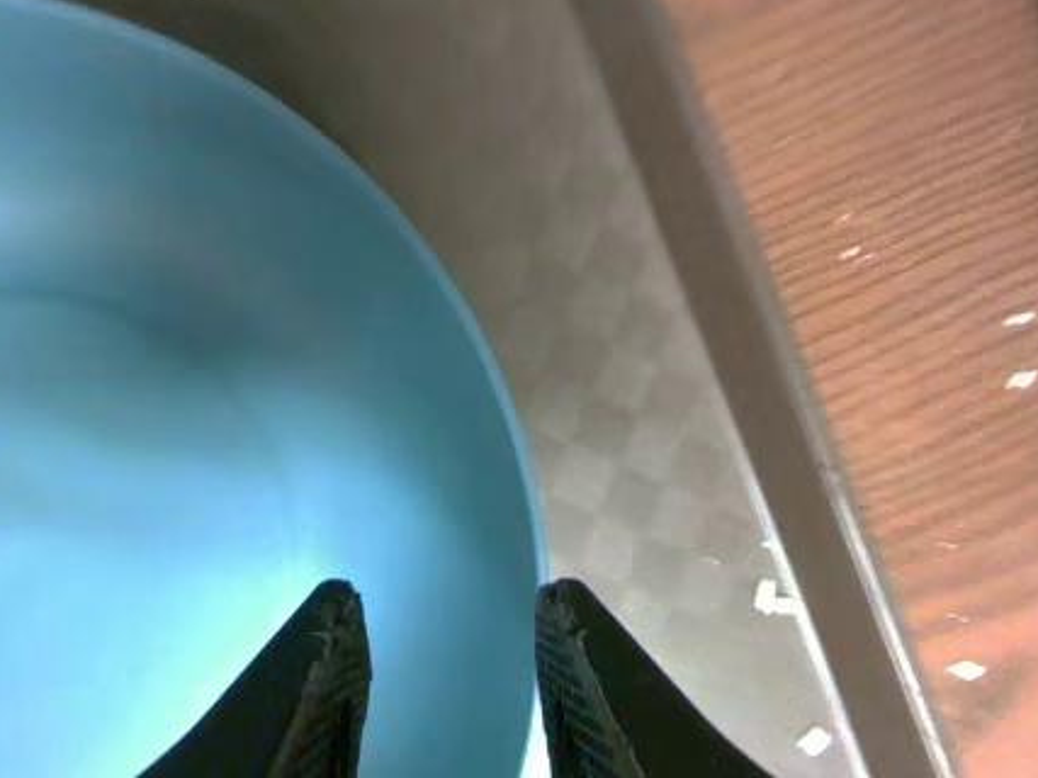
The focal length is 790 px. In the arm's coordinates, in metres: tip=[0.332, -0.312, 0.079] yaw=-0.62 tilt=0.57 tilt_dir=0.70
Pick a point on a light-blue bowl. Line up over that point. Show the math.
Light-blue bowl: pixel (83, 397)
Going straight down, the gripper lands at: (383, 534)
Error right in the picture: about -0.063 m
Error up in the picture: about 0.028 m
Picture right, in the arm's axes = (cos(yaw), sin(yaw)) = (cos(-0.62), sin(-0.62)) = (0.814, -0.581)
Picture up, in the arm's axes = (-sin(yaw), cos(yaw)) = (0.581, 0.814)
Move = error right * picture right + error up * picture up = -0.063 * (0.814, -0.581) + 0.028 * (0.581, 0.814) = (-0.035, 0.059) m
Target = tip + move = (0.332, -0.312) + (-0.035, 0.059) = (0.297, -0.253) m
Distance to move = sqrt((-0.035)^2 + 0.059^2) = 0.069 m
Lined up to begin with (within 0.02 m)? 0.069 >= 0.02, so no
